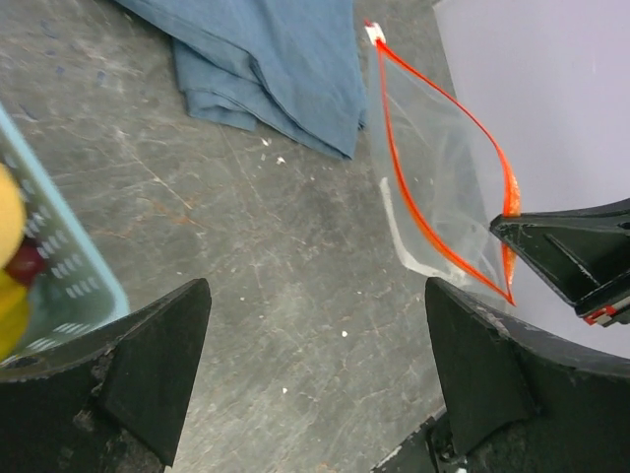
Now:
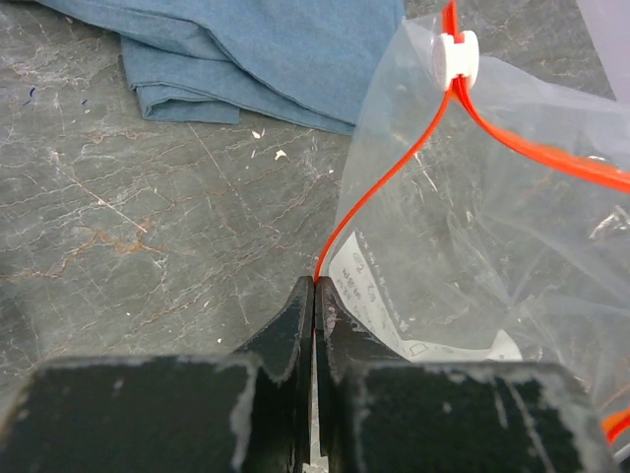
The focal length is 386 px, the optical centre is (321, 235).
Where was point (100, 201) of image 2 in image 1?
[157, 178]
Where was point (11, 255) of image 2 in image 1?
[89, 215]
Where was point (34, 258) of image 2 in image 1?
[108, 220]
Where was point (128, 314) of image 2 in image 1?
[179, 274]
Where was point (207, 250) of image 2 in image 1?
[233, 228]
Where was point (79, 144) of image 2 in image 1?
[138, 128]
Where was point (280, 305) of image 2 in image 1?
[280, 276]
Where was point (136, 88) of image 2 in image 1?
[189, 90]
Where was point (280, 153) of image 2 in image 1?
[280, 159]
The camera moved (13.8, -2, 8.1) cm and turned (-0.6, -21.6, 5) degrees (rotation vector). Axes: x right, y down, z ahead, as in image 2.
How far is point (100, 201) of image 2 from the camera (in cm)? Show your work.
Match in image 1: (157, 178)
Lens distortion: small
With the camera's turn undone = (157, 178) rotated by (0.6, 21.6, -5) degrees = (307, 186)
Disparity in x = 307 - 100 = 207 px
Pixels from centre = 307 - 321 = -14 px
Depth = (focal length * move right - pixels from centre * move ahead) / disparity = (386 * 13.8 - (-14) * 8.1) / 207 = (5326.8 - (-113.4)) / 207 = 5440.2 / 207 = 26.3 cm
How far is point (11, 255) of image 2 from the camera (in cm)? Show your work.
Match in image 1: (89, 215)
Lens distortion: small
With the camera's turn undone = (89, 215) rotated by (0.6, 21.6, -5) degrees = (256, 226)
Disparity in x = 256 - 11 = 245 px
Pixels from centre = 256 - 321 = -65 px
Depth = (focal length * move right - pixels from centre * move ahead) / disparity = (386 * 13.8 - (-65) * 8.1) / 245 = (5326.8 - (-526.5)) / 245 = 5853.3 / 245 = 23.9 cm
